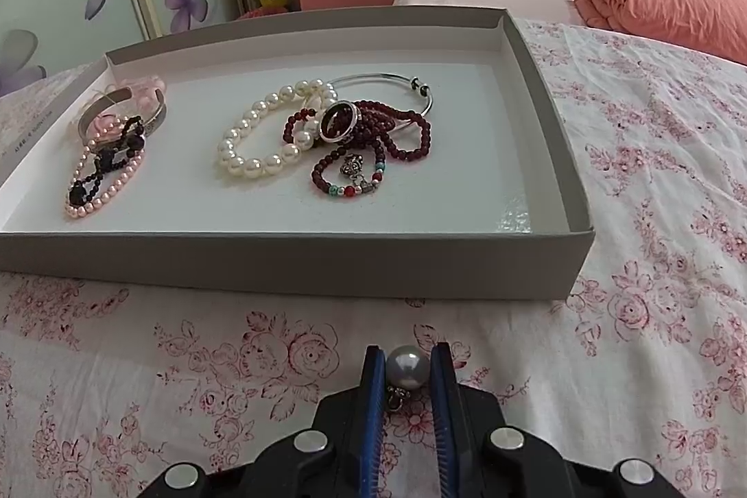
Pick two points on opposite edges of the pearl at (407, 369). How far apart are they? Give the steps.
Real size: about 1.3 cm
Edges: (407, 345), (407, 389)
Size in pixels = 389 - 345 = 44 px
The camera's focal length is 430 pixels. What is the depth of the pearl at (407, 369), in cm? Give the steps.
Depth = focal length * real size / size in pixels = 430 * 1.3 / 44 = 12.7 cm
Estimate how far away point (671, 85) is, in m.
0.252
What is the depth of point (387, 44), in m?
0.260
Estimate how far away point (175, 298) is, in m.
0.146
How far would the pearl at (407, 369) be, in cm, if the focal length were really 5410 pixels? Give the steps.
Depth = focal length * real size / size in pixels = 5410 * 1.3 / 44 = 159.8 cm
